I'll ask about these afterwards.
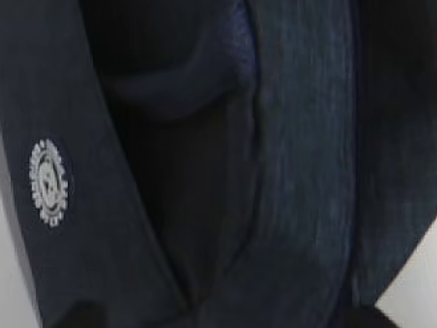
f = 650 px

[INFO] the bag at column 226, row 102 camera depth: 18.5 cm.
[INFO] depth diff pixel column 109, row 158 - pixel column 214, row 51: 4.8 cm.
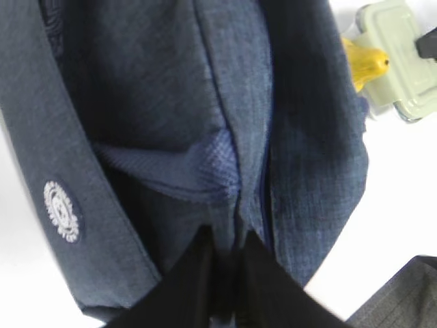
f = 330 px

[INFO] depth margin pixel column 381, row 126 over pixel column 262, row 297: 36.1 cm.
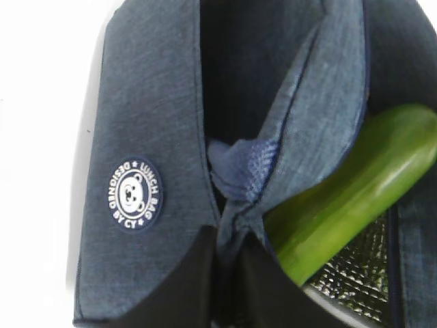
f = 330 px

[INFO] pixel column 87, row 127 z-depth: 25.5 cm.
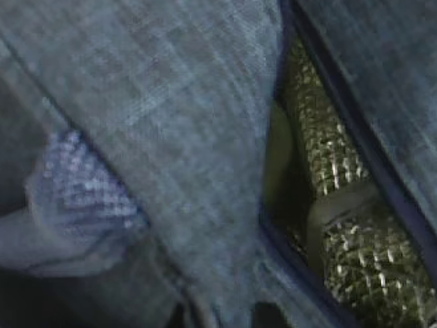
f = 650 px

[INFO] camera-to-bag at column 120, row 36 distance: 10.5 cm.
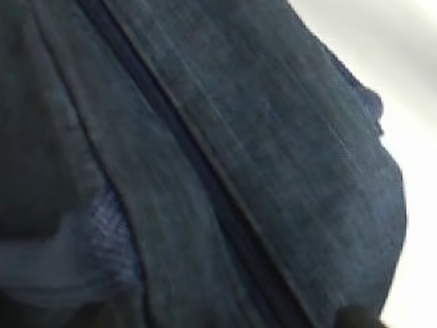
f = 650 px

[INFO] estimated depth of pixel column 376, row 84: 43.6 cm.
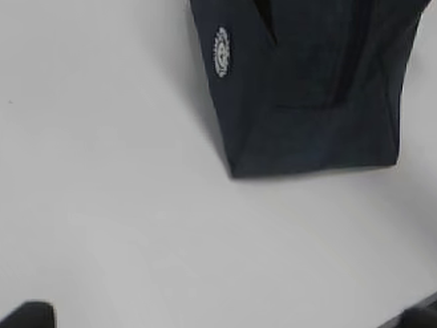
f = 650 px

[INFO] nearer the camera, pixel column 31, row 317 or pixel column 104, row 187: Pixel column 31, row 317.
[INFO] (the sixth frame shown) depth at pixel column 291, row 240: 40.2 cm.
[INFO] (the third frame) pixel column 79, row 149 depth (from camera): 25.0 cm.
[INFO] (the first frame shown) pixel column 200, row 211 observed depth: 20.2 cm.
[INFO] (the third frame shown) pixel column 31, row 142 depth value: 23.6 cm.
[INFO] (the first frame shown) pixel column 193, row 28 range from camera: 19.6 cm.
